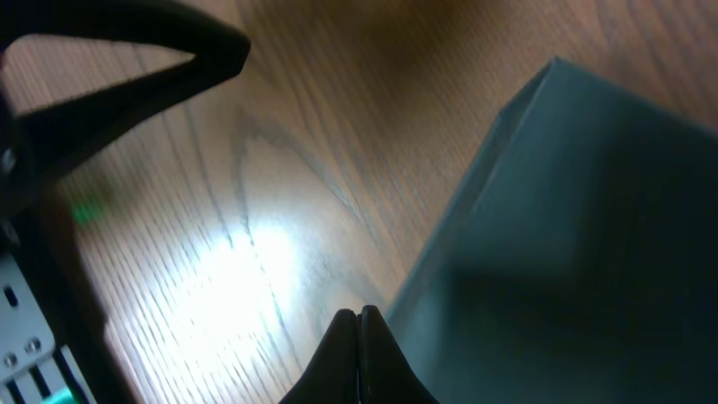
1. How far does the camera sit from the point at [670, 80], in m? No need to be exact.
0.22 m.
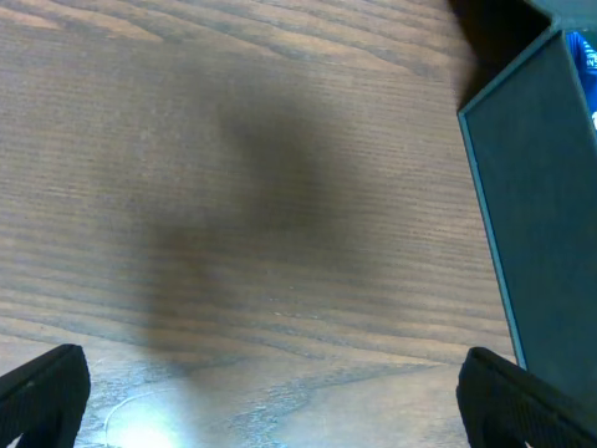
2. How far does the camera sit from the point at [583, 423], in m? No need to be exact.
0.06 m.
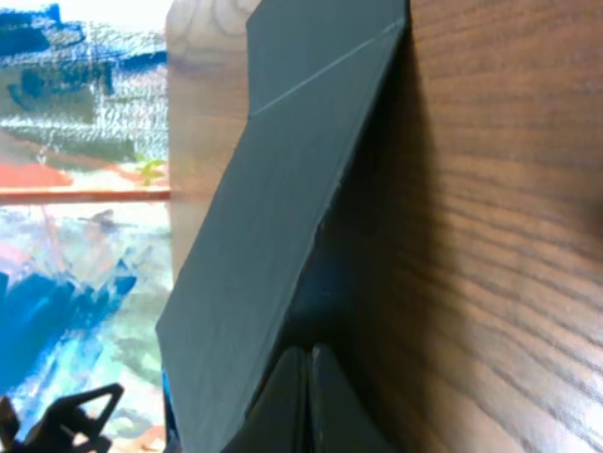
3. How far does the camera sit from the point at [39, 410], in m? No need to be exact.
1.02 m.
